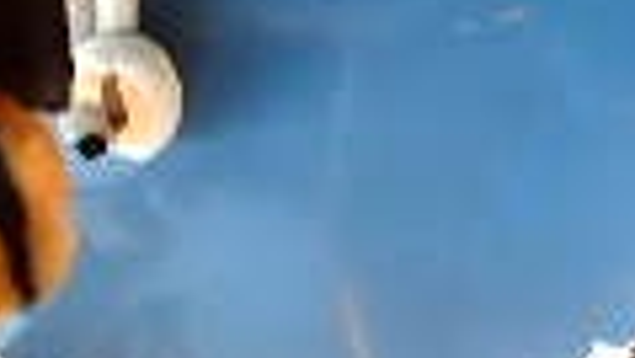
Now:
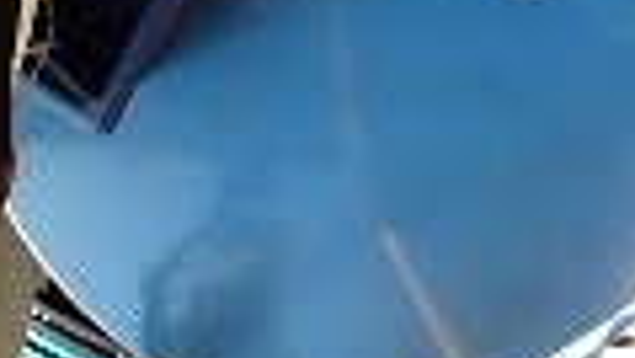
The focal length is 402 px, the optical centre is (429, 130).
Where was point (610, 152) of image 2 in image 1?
[483, 191]
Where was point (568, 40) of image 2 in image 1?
[440, 21]
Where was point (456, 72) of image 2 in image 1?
[266, 16]
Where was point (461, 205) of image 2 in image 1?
[236, 193]
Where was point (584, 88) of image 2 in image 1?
[453, 90]
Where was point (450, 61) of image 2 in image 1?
[262, 2]
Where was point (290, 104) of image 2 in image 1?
hidden
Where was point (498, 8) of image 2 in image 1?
out of view
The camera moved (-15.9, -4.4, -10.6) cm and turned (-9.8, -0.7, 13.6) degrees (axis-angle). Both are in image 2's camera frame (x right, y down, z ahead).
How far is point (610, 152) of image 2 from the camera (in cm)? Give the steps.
In image 1: (483, 191)
Lens distortion: too large to triangulate
Estimated depth ≈ 44.4 cm
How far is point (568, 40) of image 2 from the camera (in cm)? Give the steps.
In image 1: (440, 21)
Lens distortion: too large to triangulate
Estimated depth ≈ 39.8 cm
